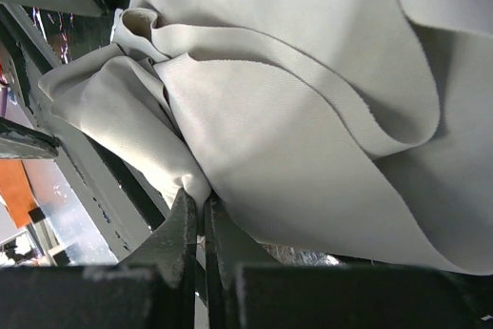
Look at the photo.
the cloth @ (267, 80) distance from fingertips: 3 in
